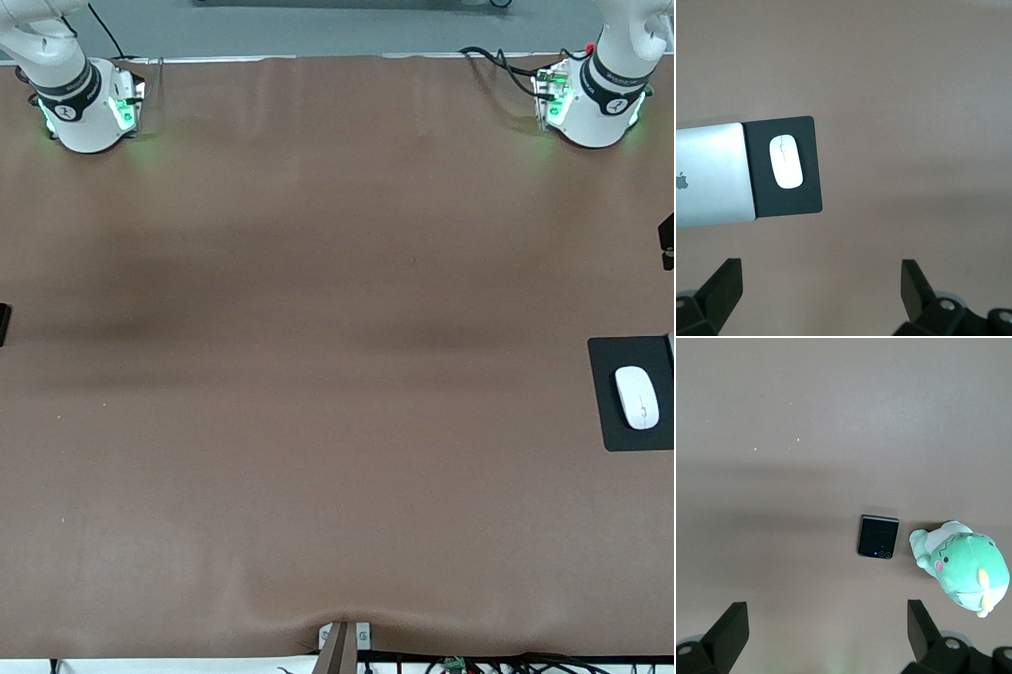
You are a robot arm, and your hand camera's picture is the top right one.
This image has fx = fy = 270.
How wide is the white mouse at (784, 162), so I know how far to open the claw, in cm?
Best guess: 6.1cm.

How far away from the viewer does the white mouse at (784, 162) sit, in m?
Somewhere near 0.568m.

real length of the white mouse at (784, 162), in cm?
Approximately 11.5cm.

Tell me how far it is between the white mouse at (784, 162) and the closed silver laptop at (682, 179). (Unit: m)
Close to 0.226m.

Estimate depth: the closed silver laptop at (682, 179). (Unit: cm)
Depth: 57.9cm.

